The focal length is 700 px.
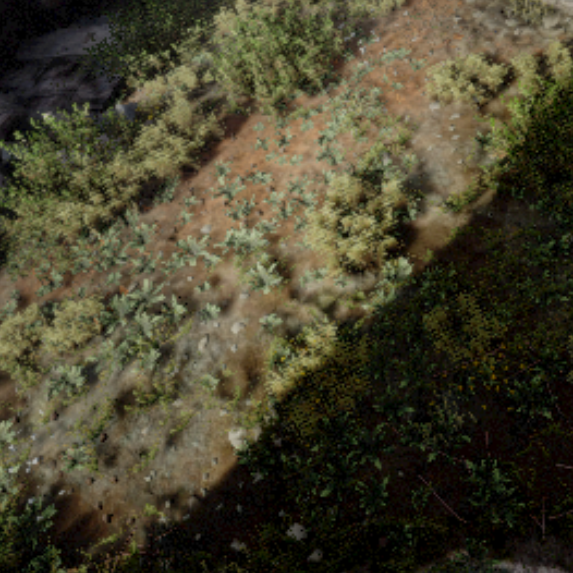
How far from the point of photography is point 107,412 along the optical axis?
6271 millimetres

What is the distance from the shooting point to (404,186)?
655 centimetres

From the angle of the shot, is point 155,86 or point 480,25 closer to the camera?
point 480,25

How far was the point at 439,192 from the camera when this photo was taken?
6.37m

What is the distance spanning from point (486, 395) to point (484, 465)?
0.51 metres

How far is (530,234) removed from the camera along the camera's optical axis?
19.0 ft

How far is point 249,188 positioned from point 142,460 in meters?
2.82

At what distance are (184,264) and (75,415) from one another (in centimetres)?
163

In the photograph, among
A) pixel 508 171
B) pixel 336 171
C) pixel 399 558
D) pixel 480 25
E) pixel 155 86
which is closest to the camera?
pixel 399 558

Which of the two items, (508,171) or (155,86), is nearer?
(508,171)

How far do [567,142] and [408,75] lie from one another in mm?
2001

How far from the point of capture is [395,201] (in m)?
6.30

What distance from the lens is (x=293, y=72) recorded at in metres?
7.78

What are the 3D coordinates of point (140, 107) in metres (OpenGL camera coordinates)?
(-1.84, 2.29, -8.53)

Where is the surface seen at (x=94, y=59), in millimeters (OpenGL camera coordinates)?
(-2791, 3319, -9698)

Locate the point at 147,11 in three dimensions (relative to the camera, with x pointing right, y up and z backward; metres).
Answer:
(-2.07, 4.08, -9.76)

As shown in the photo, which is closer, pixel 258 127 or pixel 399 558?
pixel 399 558

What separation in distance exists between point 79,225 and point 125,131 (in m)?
1.65

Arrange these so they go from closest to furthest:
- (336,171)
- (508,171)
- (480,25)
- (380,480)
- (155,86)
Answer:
(380,480) → (508,171) → (336,171) → (480,25) → (155,86)

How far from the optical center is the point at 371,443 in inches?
210

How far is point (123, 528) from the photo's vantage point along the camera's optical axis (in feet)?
18.7

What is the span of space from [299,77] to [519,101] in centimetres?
257

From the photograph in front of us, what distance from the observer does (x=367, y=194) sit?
6.51 meters
